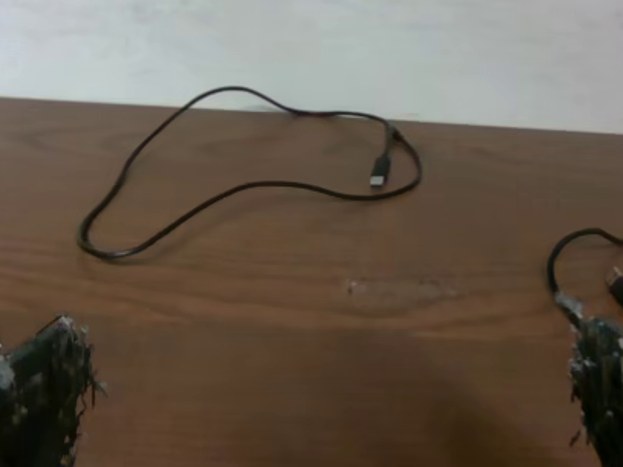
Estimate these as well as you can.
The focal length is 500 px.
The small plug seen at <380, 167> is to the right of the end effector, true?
yes
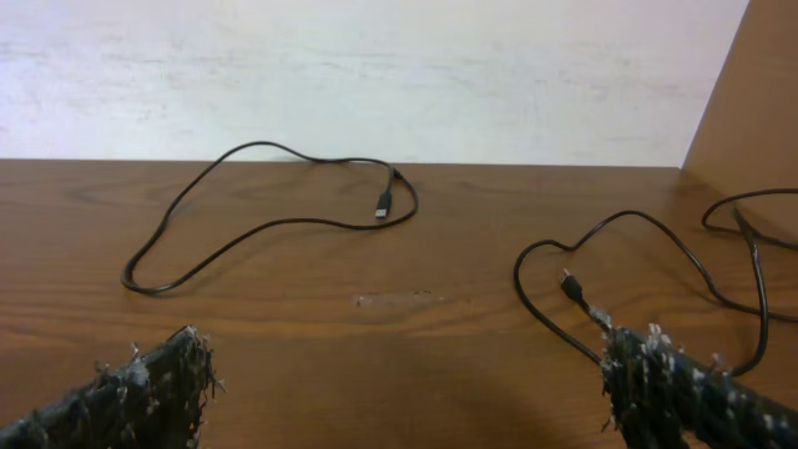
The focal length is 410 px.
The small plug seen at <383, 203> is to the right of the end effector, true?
no
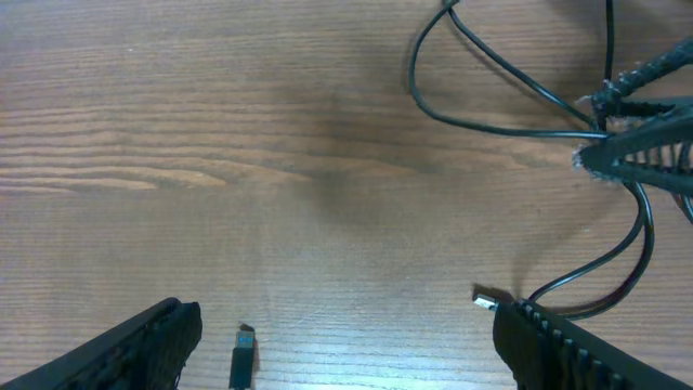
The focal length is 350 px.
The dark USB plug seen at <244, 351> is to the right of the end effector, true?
no
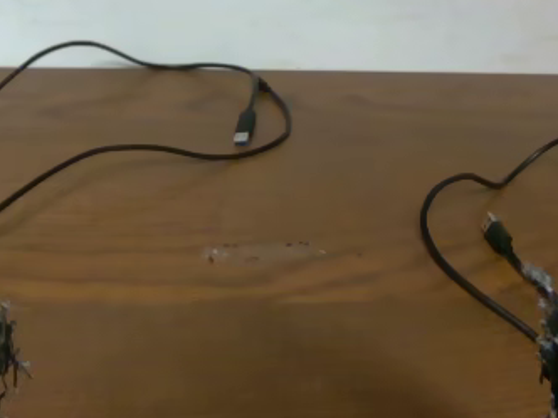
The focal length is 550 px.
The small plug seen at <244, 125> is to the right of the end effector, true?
no
